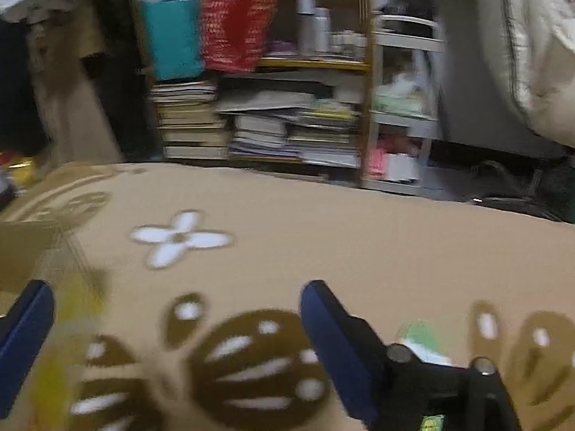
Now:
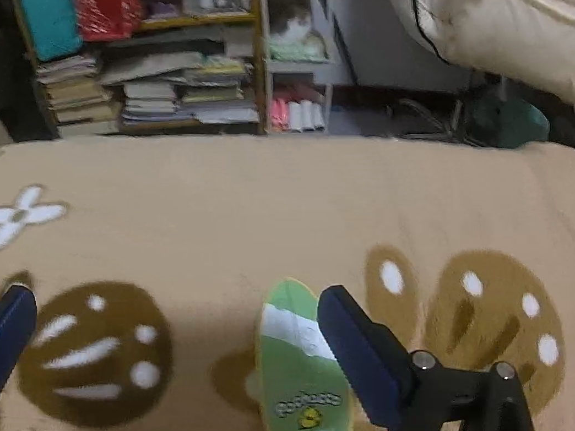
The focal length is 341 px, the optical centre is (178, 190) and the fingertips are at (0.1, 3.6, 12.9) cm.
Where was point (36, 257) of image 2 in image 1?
[205, 280]
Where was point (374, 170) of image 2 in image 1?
[480, 235]
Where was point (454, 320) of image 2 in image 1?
[525, 364]
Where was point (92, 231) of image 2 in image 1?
[259, 263]
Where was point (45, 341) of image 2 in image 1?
[220, 358]
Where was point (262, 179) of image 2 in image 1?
[397, 233]
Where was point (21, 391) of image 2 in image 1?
[193, 400]
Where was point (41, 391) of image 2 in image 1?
[212, 401]
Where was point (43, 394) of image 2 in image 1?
[215, 404]
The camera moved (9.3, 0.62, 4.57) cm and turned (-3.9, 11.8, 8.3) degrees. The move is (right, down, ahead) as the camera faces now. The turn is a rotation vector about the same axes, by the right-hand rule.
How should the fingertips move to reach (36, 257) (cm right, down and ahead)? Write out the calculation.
Match in image 1: (205, 280)
Lens distortion: too large to triangulate
Depth by eye ≈ 27.3 cm
Right of the camera ≈ -12.3 cm
Down from the camera ≈ 5.8 cm
Offset = (right, down, depth) − fingertips = (-12.3, 5.8, 27.3) − (0.1, 3.6, 12.9) = (-12.4, 2.2, 14.4) cm
Is that point where the fingertips would close? no
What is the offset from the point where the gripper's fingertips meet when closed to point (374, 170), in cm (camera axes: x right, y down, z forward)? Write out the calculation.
Match in image 1: (480, 235)
Lens distortion: too large to triangulate
Depth by eye ≈ 30.2 cm
Right of the camera ≈ 19.7 cm
Down from the camera ≈ -2.0 cm
Offset = (right, down, depth) − fingertips = (19.7, -2.0, 30.2) − (0.1, 3.6, 12.9) = (19.6, -5.6, 17.3) cm
Is that point where the fingertips would close? no
